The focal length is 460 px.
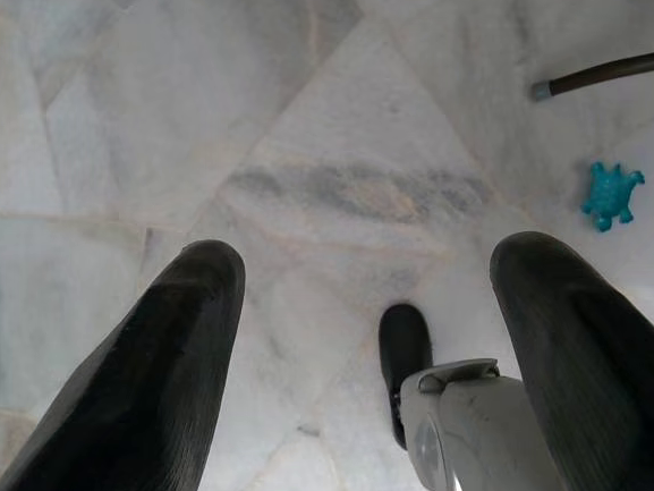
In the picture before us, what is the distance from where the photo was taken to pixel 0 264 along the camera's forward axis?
0.753 metres

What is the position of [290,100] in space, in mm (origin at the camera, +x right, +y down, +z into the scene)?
(-54, -217, 688)

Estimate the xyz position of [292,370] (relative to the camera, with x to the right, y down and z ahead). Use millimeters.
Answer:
(-48, 177, 657)

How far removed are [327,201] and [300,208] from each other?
3.9 centimetres

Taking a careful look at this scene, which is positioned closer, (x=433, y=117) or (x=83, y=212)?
(x=433, y=117)

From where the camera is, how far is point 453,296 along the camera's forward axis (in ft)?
2.065

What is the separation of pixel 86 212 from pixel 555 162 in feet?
2.316

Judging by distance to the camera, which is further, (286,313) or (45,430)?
(286,313)

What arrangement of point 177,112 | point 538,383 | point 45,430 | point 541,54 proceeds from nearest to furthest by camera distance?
point 45,430, point 538,383, point 541,54, point 177,112

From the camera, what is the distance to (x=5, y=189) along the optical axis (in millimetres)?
763

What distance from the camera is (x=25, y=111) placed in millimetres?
768

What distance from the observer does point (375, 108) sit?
66.7 centimetres

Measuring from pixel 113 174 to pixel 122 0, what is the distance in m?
0.289

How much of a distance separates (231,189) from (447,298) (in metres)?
0.351

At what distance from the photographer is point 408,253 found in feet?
2.112

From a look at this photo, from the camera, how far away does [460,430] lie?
9.76 inches

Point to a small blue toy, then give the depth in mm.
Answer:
(612,192), 590 mm

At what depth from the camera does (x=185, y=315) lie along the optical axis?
2.72 inches
